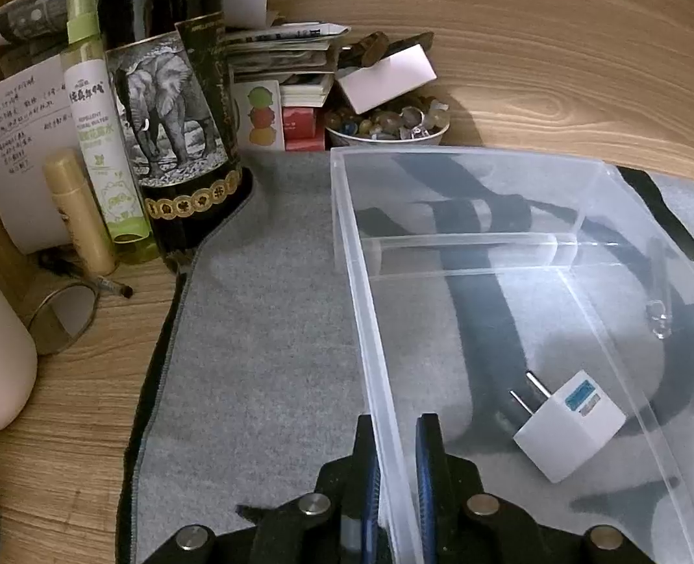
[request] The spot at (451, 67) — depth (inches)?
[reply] 13.7 inches
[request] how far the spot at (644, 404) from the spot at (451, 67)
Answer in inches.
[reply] 13.4 inches
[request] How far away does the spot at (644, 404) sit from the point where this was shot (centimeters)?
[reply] 16.5 centimeters
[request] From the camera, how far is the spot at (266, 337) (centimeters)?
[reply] 20.8 centimeters
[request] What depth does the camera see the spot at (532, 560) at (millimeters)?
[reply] 52 millimeters
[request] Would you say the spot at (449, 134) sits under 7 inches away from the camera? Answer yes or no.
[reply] No
